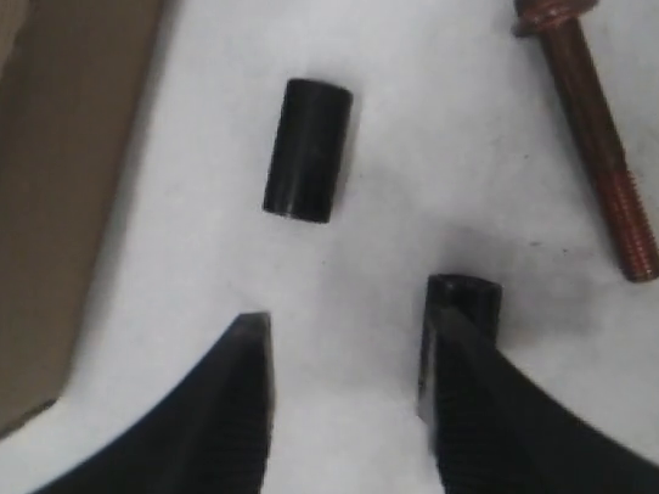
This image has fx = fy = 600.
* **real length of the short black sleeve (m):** 0.033
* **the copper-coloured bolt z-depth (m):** 0.140
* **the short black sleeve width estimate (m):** 0.017
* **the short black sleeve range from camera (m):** 0.143
